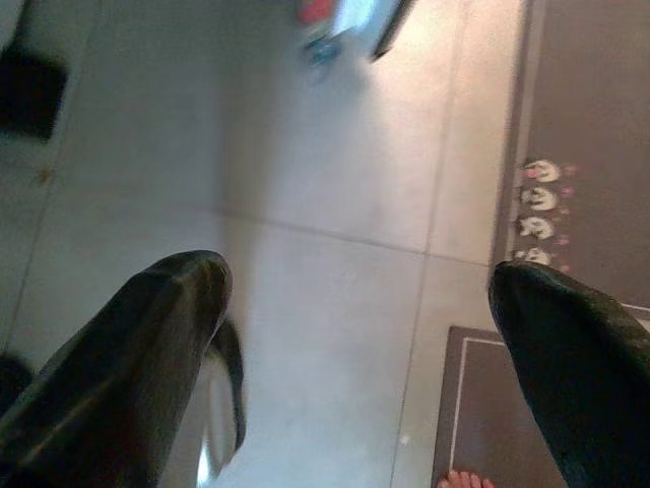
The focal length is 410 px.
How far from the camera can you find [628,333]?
63 millimetres

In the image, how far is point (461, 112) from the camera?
0.703 m

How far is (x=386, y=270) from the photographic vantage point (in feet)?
2.174

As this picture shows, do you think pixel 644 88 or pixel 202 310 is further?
pixel 644 88

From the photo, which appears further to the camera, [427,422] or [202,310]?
[427,422]

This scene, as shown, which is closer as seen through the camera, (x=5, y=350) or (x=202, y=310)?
(x=202, y=310)

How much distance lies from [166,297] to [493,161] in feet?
2.364

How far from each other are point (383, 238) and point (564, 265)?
1.025ft

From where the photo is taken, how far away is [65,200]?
65.9cm

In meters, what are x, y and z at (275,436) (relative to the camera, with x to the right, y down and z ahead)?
(-0.074, 0.302, 0.624)

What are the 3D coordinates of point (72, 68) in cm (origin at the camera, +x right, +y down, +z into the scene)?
(-39.9, -26.8, 64.7)

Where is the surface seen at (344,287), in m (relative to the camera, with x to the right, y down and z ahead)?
(0.032, 0.077, 0.653)

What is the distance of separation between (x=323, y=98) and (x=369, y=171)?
0.139 metres

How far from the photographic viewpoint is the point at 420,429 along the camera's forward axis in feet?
2.131

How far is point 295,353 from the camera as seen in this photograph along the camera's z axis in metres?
0.637

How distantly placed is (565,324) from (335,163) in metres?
0.606

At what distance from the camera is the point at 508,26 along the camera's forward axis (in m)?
0.736

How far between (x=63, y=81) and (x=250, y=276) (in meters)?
0.420

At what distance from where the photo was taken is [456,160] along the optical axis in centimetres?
69.4

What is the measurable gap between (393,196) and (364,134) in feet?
0.369

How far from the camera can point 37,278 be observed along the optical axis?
25.13 inches
